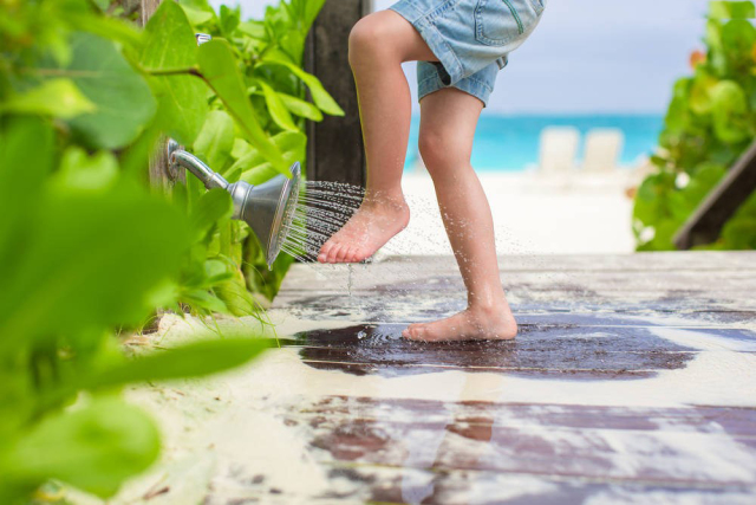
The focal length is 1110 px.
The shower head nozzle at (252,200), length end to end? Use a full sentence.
The true length of the shower head nozzle at (252,200), not its pixel size, is 20 centimeters.
